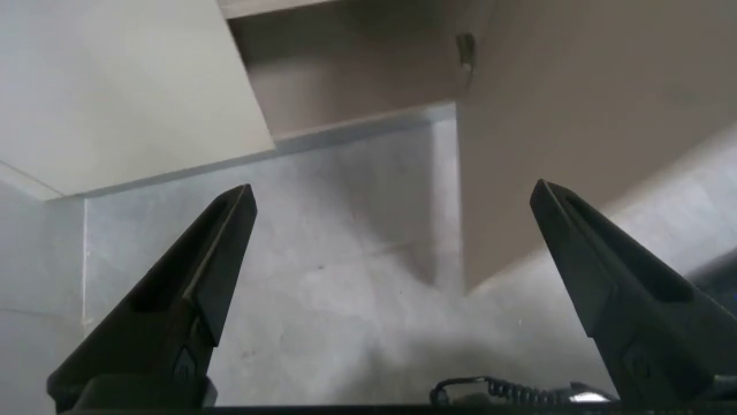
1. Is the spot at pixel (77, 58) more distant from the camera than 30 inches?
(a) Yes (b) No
b
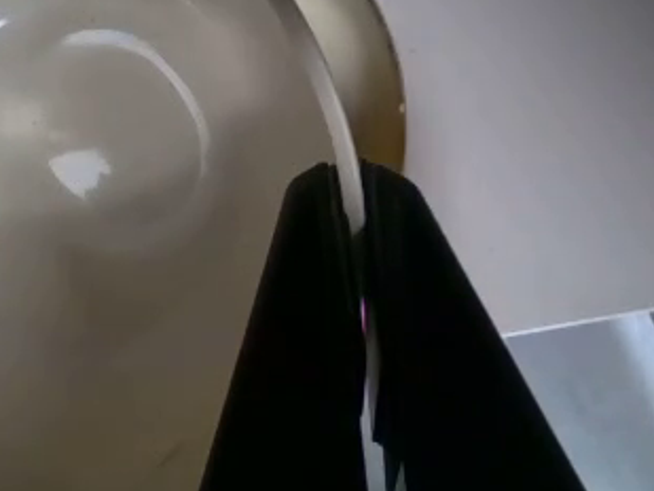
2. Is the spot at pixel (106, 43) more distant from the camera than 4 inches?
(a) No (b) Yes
b
